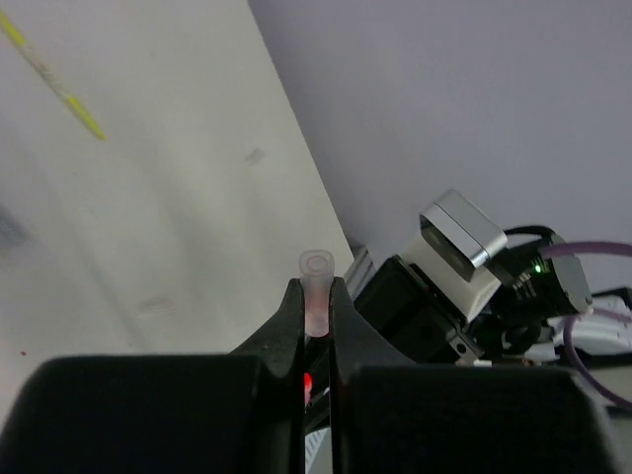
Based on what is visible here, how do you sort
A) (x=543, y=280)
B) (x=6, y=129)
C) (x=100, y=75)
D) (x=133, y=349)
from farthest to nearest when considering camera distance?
1. (x=100, y=75)
2. (x=133, y=349)
3. (x=6, y=129)
4. (x=543, y=280)

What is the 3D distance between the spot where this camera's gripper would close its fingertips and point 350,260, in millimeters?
636

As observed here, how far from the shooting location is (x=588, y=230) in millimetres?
686

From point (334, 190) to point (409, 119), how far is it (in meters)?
0.212

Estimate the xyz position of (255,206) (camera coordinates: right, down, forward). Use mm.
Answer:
(-94, -45, 550)

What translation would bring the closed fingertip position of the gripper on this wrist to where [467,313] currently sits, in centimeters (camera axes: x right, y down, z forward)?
(8.8, 2.6, 8.0)

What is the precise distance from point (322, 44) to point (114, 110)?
460 millimetres

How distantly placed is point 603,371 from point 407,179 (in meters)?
0.447

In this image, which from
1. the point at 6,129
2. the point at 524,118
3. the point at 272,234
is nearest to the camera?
the point at 6,129

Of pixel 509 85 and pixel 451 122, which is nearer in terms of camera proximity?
pixel 509 85

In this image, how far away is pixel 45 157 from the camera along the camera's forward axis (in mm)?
319

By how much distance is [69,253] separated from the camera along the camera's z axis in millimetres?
318

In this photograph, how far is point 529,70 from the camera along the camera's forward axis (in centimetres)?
62.1

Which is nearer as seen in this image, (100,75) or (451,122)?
(100,75)

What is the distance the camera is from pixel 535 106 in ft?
2.090

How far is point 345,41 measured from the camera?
70.5 cm

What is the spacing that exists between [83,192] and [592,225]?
30.34 inches

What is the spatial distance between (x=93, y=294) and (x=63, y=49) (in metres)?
0.229

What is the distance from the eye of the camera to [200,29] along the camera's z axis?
0.540m

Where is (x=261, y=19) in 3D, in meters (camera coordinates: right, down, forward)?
(-0.117, -0.424, 0.742)

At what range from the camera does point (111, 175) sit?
0.367m

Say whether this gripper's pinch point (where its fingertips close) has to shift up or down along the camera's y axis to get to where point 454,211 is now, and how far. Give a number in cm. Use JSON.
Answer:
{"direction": "up", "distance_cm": 3.3}

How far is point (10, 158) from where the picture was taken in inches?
11.66

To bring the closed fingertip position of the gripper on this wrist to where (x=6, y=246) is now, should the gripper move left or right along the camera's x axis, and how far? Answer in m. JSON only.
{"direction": "left", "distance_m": 0.230}

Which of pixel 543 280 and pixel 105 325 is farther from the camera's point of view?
pixel 105 325

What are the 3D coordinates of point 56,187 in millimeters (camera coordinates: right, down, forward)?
(-222, -43, 321)

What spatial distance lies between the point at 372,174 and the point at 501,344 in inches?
20.28
